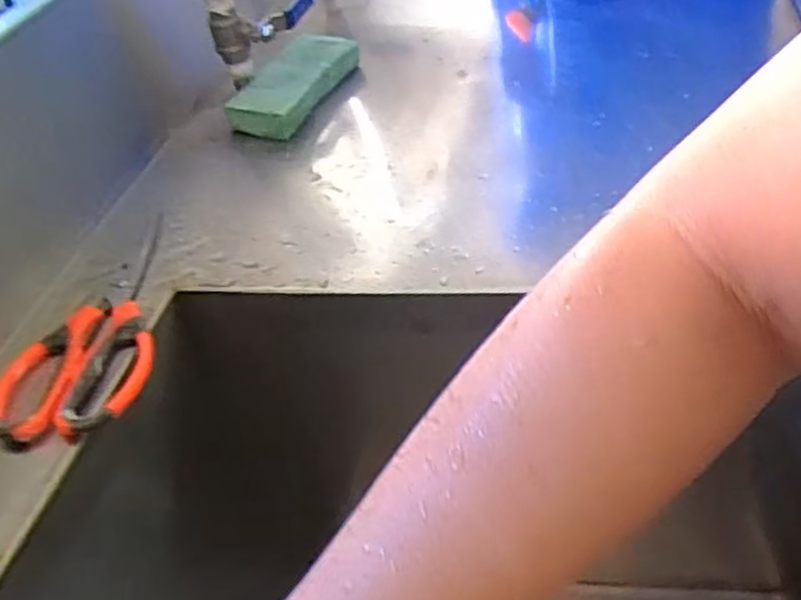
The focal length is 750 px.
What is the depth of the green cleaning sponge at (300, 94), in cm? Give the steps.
Edges: (337, 35), (244, 135)
Physical size ≈ 12.4 cm
Size in the image = √((337 − 244)² + (135 − 35)²) = 137 px
Depth = focal length × physical size ÷ size in the image = 750 × 12.4 ÷ 137 = 67.9 cm
